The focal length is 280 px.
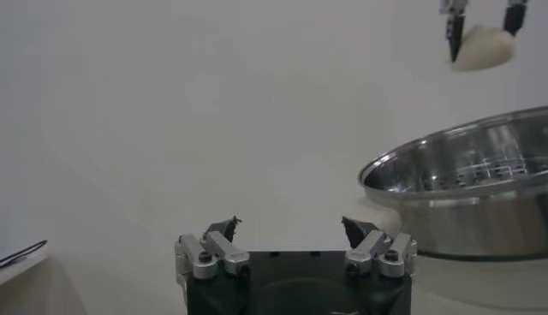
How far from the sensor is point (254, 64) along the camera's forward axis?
23.50 inches

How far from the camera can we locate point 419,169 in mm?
462

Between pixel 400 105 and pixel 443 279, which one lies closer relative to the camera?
pixel 443 279

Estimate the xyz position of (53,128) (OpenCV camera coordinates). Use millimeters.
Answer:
(-455, -61, 572)

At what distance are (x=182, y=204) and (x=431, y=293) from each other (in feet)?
1.633

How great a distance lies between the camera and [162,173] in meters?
0.612

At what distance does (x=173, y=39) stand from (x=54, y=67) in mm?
241

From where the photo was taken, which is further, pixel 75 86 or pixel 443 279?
pixel 75 86

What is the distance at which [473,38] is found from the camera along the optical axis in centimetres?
35.5

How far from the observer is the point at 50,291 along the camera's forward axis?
2.044ft

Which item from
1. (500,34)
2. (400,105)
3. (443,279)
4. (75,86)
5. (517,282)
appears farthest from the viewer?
(400,105)

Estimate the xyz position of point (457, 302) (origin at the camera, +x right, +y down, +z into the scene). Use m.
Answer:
(0.194, 0.153, 0.297)

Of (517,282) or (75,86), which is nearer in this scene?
(517,282)

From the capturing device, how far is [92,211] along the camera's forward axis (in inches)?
23.86

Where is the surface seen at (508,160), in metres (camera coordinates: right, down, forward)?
(0.352, 0.003, 0.421)

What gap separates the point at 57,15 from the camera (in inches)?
21.30

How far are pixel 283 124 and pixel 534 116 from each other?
16.42 inches

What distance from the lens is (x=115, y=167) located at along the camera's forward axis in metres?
0.599

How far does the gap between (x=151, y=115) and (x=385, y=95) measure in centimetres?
51.4

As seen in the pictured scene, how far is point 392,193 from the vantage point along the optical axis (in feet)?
1.000

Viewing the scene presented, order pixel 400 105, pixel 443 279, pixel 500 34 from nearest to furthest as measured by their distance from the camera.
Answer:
pixel 443 279 < pixel 500 34 < pixel 400 105

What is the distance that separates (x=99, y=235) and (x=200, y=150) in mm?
293

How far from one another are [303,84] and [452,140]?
1.007 feet
